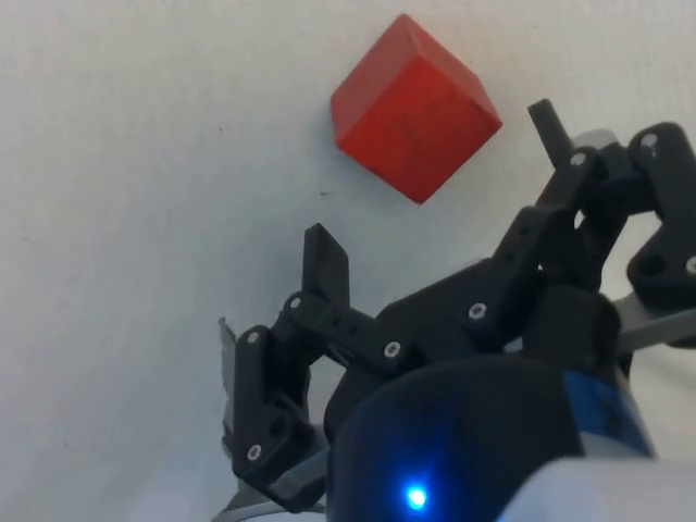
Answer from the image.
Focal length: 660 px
Query: Give me the difference in range between the spot at pixel (x=185, y=215) and the red wooden cube @ (x=415, y=106), the first being farther. Round it. Don't use digits.
Result: Eight centimetres.
Query: Is the separation between the spot at pixel (x=527, y=19) and the camera under 44 centimetres? (Y/N)
Result: Y.
Query: Is it the spot at pixel (x=386, y=177) or the spot at pixel (x=444, y=244) that's farther from the camera?
Result: The spot at pixel (x=444, y=244).
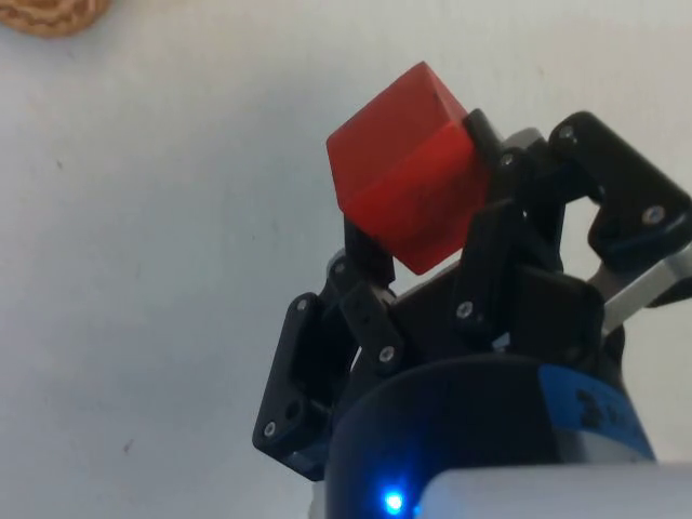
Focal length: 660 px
Query: Is the separation between the spot at pixel (x=300, y=195) and the camera under 100 centimetres? (Y/N)
Result: Y.
Query: Is it the spot at pixel (x=119, y=55) or the spot at pixel (x=83, y=361) that's farther from the camera?
Result: The spot at pixel (x=83, y=361).
